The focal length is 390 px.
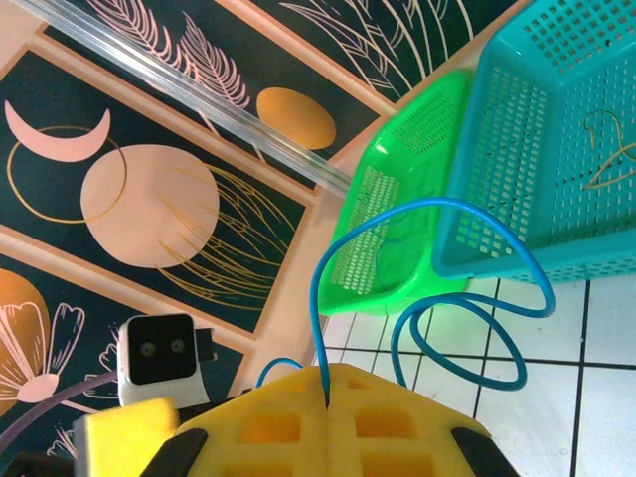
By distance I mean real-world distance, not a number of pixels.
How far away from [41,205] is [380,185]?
605 millimetres

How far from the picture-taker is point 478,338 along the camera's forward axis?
0.431 meters

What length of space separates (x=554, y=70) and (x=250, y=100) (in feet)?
1.802

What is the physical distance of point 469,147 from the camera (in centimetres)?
43.4

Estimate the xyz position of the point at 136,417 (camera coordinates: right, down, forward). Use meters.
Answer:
(-0.070, 0.068, 0.151)

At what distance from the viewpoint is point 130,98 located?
783 mm

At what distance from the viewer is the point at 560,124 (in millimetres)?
461

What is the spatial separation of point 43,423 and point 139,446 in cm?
64.4

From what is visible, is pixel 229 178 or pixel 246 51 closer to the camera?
pixel 246 51

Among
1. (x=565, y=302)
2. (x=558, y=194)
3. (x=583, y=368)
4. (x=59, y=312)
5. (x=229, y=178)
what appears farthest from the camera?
(x=229, y=178)

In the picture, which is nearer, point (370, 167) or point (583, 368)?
point (583, 368)

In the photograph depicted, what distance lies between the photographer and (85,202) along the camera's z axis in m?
0.714

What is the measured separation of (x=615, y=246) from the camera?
0.234m

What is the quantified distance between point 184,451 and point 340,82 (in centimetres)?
70.3

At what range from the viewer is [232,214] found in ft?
2.725

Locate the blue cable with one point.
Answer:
[318, 329]

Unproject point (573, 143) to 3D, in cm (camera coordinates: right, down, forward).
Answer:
(28.5, -11.0, 43.3)

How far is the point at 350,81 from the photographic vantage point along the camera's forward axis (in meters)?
0.675
